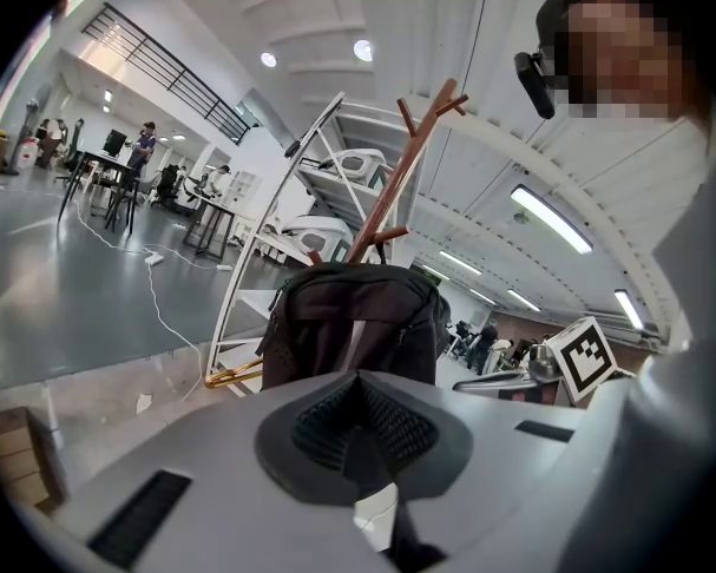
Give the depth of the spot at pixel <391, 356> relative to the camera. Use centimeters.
Roughly 28.0 centimeters
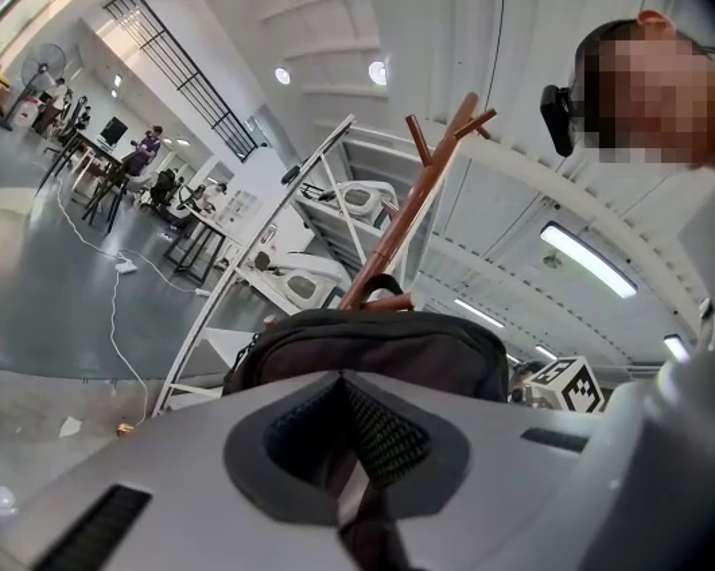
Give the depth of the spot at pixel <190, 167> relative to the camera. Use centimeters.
Roughly 426.5 centimeters
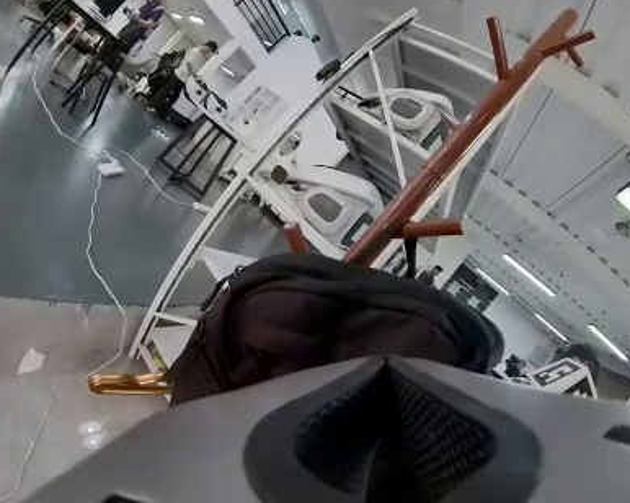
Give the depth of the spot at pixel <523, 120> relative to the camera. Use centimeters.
Roughly 155.9 centimeters
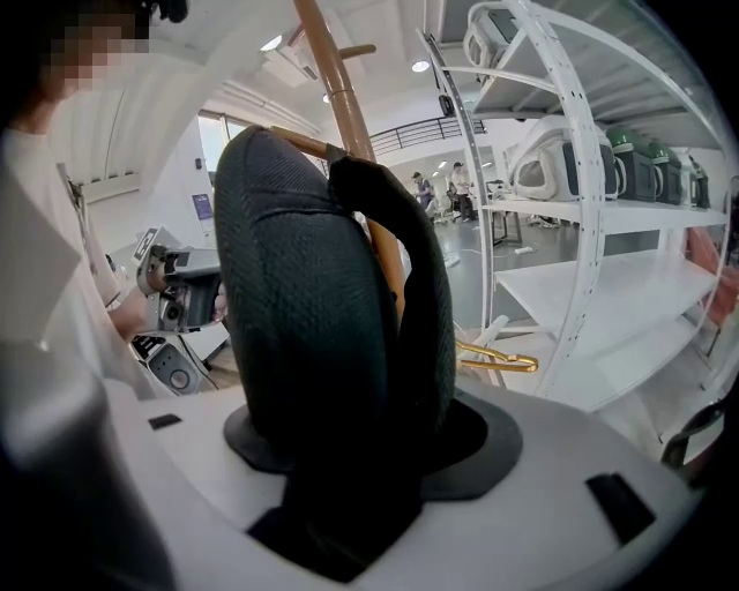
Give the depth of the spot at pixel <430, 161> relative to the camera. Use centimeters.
Roughly 506.8 centimeters
